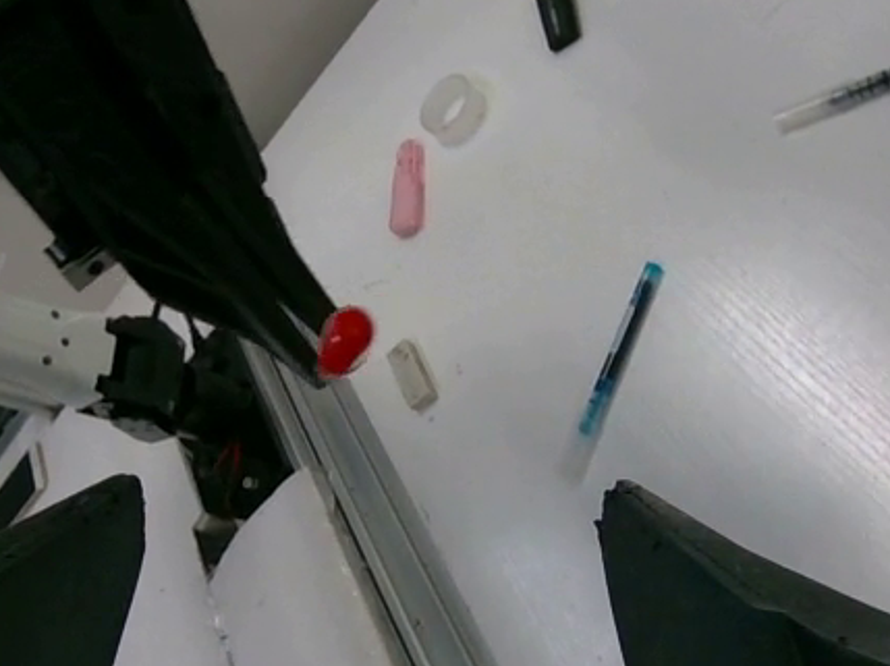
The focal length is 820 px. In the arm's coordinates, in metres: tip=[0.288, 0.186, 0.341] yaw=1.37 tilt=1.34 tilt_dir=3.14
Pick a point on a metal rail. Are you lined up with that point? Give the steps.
Metal rail: pixel (407, 542)
Where the gripper would land, going straight down: (834, 638)
Error right in the image ≈ -0.261 m
Error up in the image ≈ 0.083 m
Image right, in the arm's axes = (cos(yaw), sin(yaw)) = (cos(1.37), sin(1.37)) = (0.199, 0.980)
Image up, in the arm's axes = (-sin(yaw), cos(yaw)) = (-0.980, 0.199)
Move = error right · image right + error up · image up = -0.261 · (0.199, 0.980) + 0.083 · (-0.980, 0.199) = (-0.133, -0.239) m
Target = tip + move = (0.288, 0.186) + (-0.133, -0.239) = (0.155, -0.053) m
Distance to move = √((-0.133)² + (-0.239)²) = 0.274 m
Lined up (within 0.02 m)? 0.274 ≥ 0.02, so no
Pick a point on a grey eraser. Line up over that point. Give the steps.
Grey eraser: pixel (411, 374)
Where the gripper would land, going straight down: (834, 638)
Error right in the image ≈ -0.248 m
Error up in the image ≈ 0.203 m
Image right, in the arm's axes = (cos(yaw), sin(yaw)) = (cos(1.37), sin(1.37)) = (0.199, 0.980)
Image up, in the arm's axes = (-sin(yaw), cos(yaw)) = (-0.980, 0.199)
Move = error right · image right + error up · image up = -0.248 · (0.199, 0.980) + 0.203 · (-0.980, 0.199) = (-0.248, -0.203) m
Target = tip + move = (0.288, 0.186) + (-0.248, -0.203) = (0.040, -0.017) m
Distance to move = √((-0.248)² + (-0.203)²) = 0.320 m
Lined up to begin with (within 0.02 m)? 0.320 ≥ 0.02, so no
